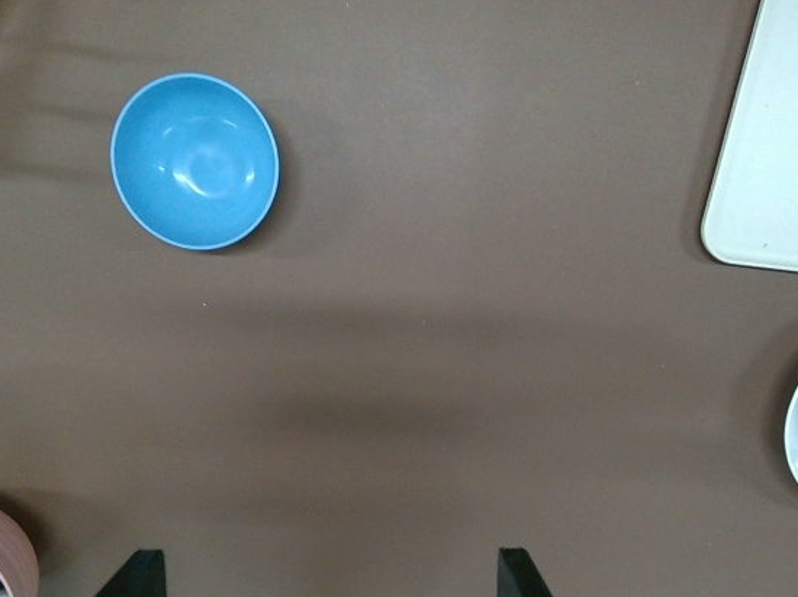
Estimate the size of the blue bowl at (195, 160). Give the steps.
Real size ≈ 13.4 cm
Opposite edges: (194, 74), (194, 248)
Apparent size = 248 − 74 = 174 px
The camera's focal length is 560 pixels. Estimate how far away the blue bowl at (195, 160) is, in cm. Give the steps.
Distance from the camera = focal length × real size ÷ apparent size = 560 × 13.4 ÷ 174 = 43.1 cm
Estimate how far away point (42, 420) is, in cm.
55.7
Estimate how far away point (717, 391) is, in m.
0.539
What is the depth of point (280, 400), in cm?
54.8
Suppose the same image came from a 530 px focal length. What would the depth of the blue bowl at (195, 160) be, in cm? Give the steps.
Distance from the camera = focal length × real size ÷ apparent size = 530 × 13.4 ÷ 174 = 40.8 cm
